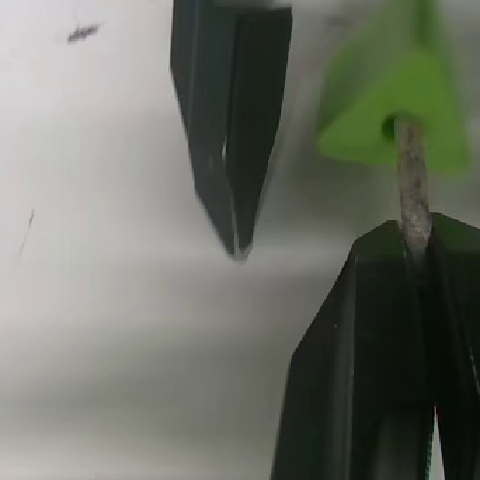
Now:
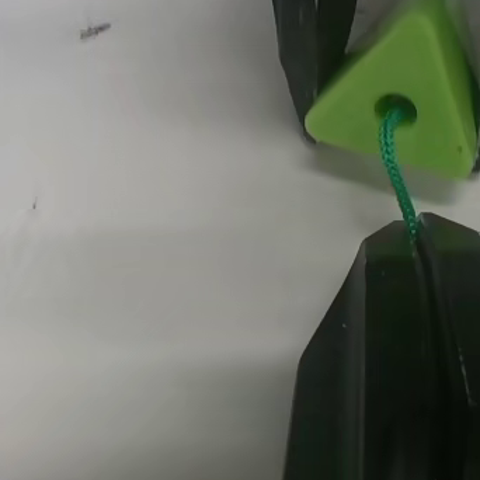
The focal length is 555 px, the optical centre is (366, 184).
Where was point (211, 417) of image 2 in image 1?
[191, 411]
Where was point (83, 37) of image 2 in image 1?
[71, 39]
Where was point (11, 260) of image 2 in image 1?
[15, 263]
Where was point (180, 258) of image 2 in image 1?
[165, 270]
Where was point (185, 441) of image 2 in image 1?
[170, 430]
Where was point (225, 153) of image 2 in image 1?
hidden
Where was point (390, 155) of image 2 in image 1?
moved
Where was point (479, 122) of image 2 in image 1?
moved
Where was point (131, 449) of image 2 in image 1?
[125, 435]
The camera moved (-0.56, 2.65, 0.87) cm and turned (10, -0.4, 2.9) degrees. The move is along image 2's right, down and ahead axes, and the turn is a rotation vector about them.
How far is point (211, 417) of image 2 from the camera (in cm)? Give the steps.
Same point in image 1: (191, 411)
Lens distortion: small
With the camera's turn undone = (191, 411) rotated by (-10, 0.4, -2.9) degrees = (194, 543)
Parallax in y = 543 - 417 = 126 px
Pixels from centre = 543 - 184 = 359 px
Depth = (focal length · move down - pixels from centre · move ahead) / parallax = (555 · 2.65 - 359 · 0.87) / 126 = (1470.75 - 312.33) / 126 = 1158.42 / 126 = 9.2 cm
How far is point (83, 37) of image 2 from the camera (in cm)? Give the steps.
Same point in image 1: (71, 39)
Lens distortion: small
With the camera's turn undone = (71, 39) rotated by (-10, 0.4, -2.9) degrees = (80, 154)
Parallax in y = 154 - 37 = 117 px
Pixels from centre = 154 - 184 = -30 px
Depth = (focal length · move down - pixels from centre · move ahead) / parallax = (555 · 2.65 - (-30) · 0.87) / 117 = (1470.75 - (-26.1)) / 117 = 1496.85 / 117 = 12.8 cm
